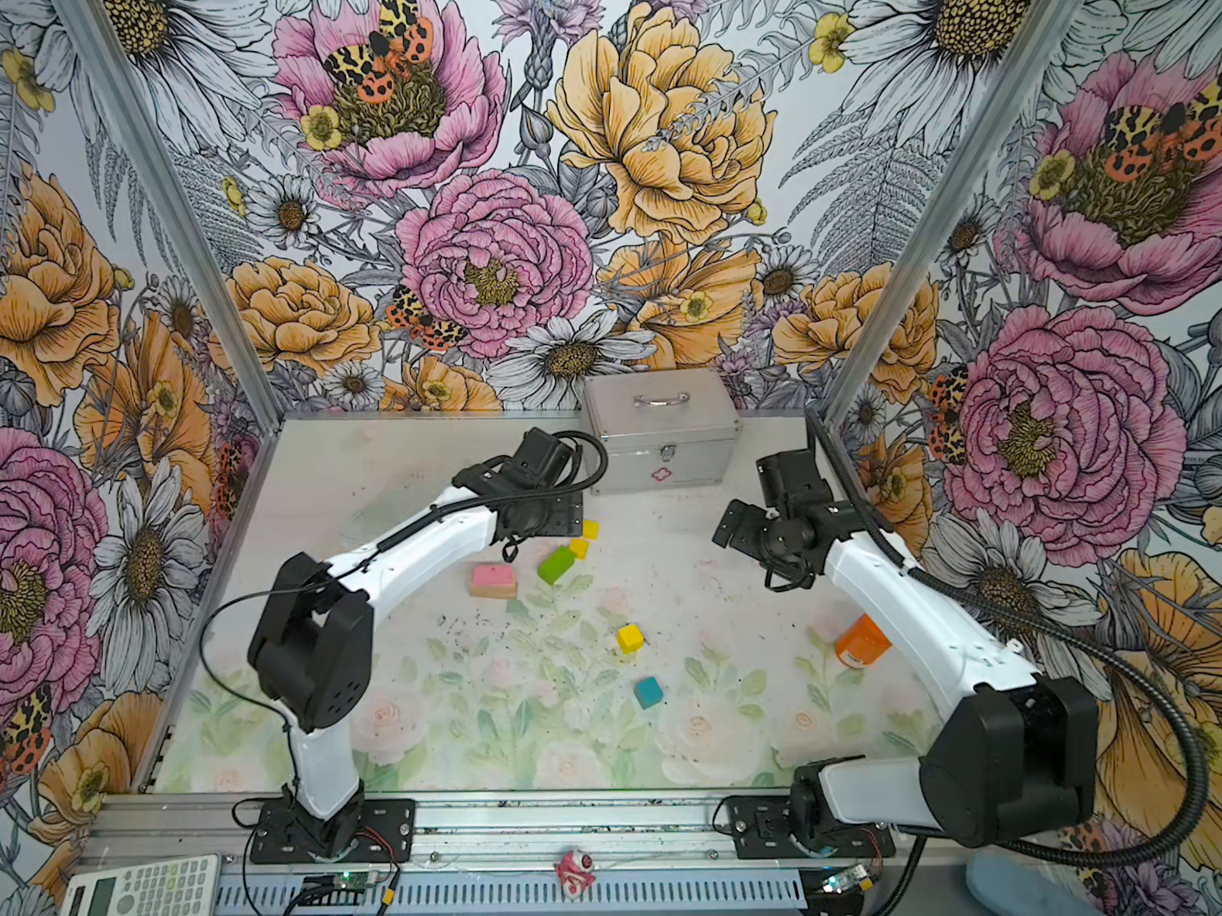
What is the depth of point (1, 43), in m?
0.632
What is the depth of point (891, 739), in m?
0.827
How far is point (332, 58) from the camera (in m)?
0.788
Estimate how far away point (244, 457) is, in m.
1.176
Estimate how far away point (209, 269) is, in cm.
98.7
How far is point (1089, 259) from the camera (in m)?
0.708
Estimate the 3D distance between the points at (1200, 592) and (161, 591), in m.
1.285
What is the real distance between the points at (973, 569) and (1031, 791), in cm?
55.8
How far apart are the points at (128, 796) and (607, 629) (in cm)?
72.9
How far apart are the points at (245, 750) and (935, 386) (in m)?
1.202
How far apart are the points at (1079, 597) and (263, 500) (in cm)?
125.1
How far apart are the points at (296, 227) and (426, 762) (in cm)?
85.1
